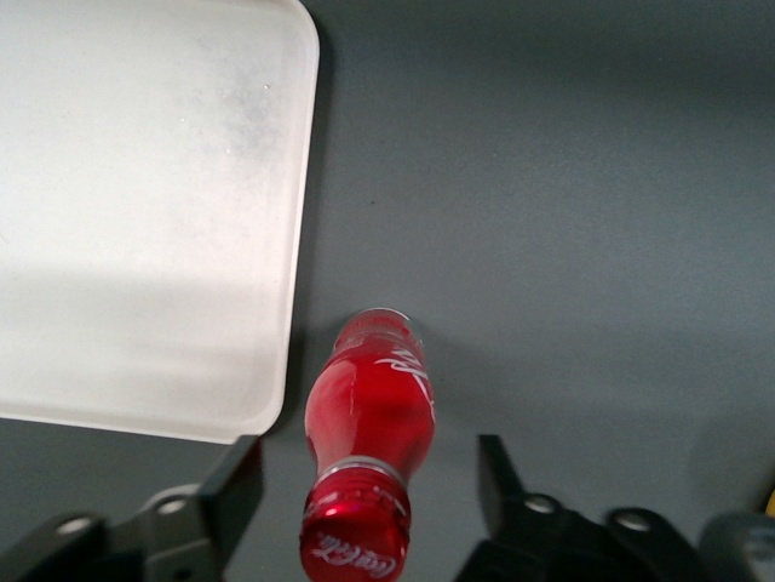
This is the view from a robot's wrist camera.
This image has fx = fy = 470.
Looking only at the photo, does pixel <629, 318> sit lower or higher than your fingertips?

Pixel <629, 318> is higher in the photo.

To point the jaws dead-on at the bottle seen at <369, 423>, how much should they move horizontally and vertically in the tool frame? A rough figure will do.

Just 2 mm to the right and 11 mm up.

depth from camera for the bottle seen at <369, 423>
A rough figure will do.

Looks like 150 mm.

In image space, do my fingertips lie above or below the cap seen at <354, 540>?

In the frame, the fingertips are above the cap seen at <354, 540>.

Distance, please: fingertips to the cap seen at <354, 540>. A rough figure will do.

Distance is 45 mm.

